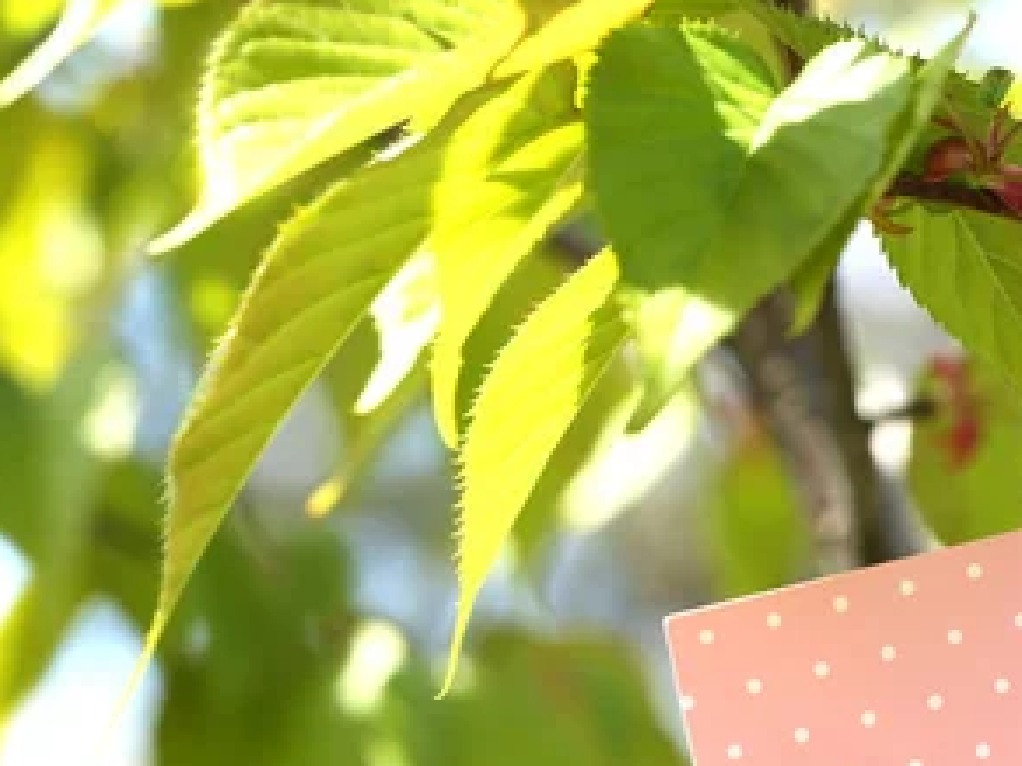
Work out how far pixel (838, 162) is from the camera's viewpoint. Use centimeters. Roughly is fine. About 38 centimetres
Work out how far the green leaf seen at (288, 348) is from the camera's viewpoint. Use centimeters. Roughly is fine. About 41 centimetres
Work out how far pixel (771, 725) is from the camera's viewpoint. Use centimeters. Roughly is fine. About 47 centimetres
Work out how far pixel (393, 33) is from the camera's viewpoint. Use centimeters. Roughly is fine. About 41 centimetres
Work out how far pixel (817, 162) is from the camera's viewpoint. Use centimeters. Roughly is fine. About 38 centimetres
Tell me the distance between pixel (771, 725) and pixel (393, 33). Use centimeters. Roughly is fine. About 11 centimetres
